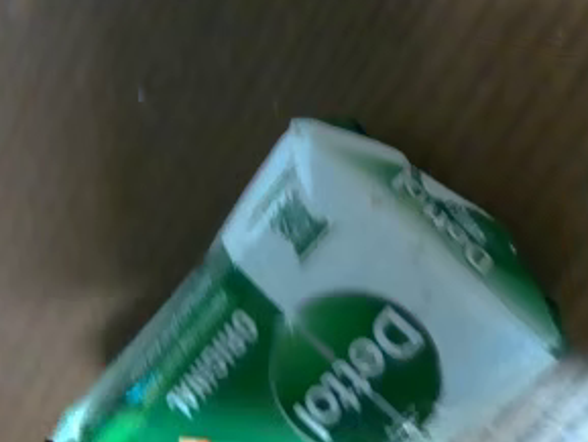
The green Dettol soap box located at x=322, y=396 appears at a camera distance of 0.104 m.
From the camera's viewpoint, the closer of point x=13, y=35 and point x=401, y=64 is point x=401, y=64.
Measured from the camera, point x=204, y=151 is 0.140 m away.
